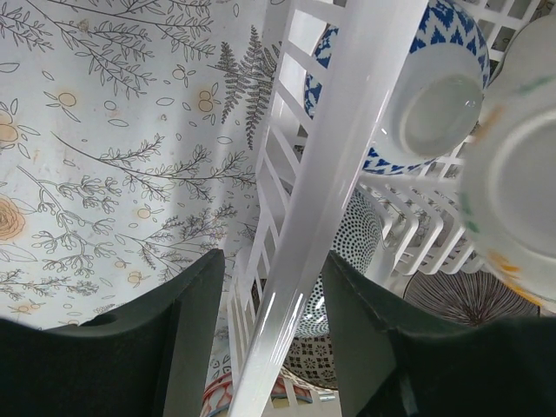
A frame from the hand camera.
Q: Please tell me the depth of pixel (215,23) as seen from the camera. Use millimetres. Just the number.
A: 192
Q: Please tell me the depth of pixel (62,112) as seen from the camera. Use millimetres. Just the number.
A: 200
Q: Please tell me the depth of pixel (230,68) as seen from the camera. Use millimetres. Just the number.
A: 209
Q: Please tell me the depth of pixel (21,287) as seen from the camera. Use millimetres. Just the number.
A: 266
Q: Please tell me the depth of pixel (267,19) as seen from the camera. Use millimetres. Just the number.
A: 197
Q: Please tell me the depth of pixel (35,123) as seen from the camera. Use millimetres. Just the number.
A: 199
